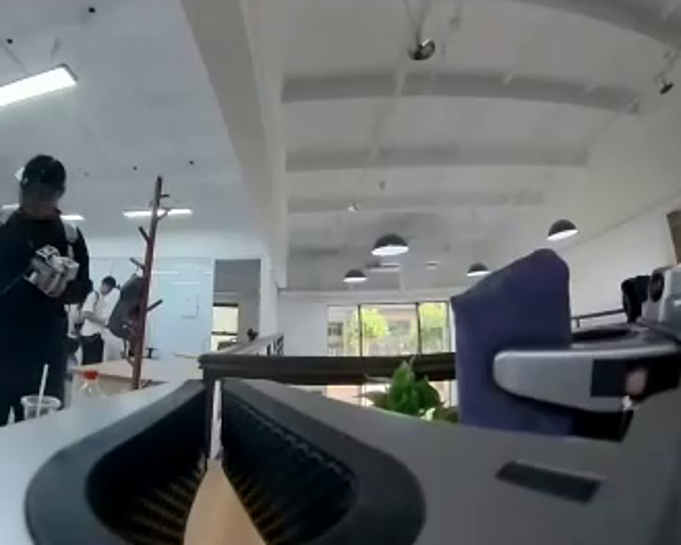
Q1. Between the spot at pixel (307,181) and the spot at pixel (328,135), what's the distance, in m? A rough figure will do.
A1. Taking depth into account, the spot at pixel (307,181) and the spot at pixel (328,135) are 1.00 m apart.

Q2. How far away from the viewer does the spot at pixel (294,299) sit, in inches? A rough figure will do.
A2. The spot at pixel (294,299) appears at a camera distance of 224 in.

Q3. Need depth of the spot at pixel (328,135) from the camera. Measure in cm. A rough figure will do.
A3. The spot at pixel (328,135) is at a depth of 406 cm.

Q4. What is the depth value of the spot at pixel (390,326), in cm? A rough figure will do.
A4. The camera is separated from the spot at pixel (390,326) by 602 cm.

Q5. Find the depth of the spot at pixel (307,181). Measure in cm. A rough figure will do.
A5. Measured from the camera, the spot at pixel (307,181) is 490 cm away.

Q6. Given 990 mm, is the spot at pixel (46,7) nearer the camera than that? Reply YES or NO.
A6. NO.

